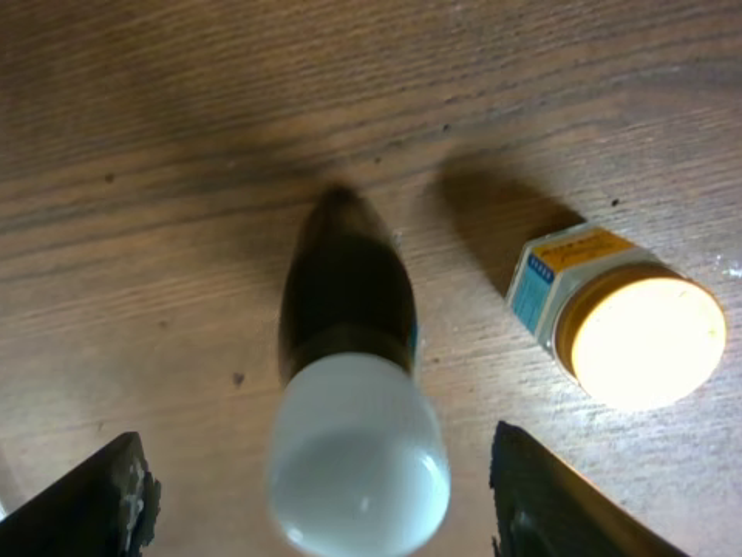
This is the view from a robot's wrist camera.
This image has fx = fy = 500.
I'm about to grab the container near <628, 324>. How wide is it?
39 mm
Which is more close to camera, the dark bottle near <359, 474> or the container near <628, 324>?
the dark bottle
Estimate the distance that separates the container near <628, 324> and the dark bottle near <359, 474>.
93 mm
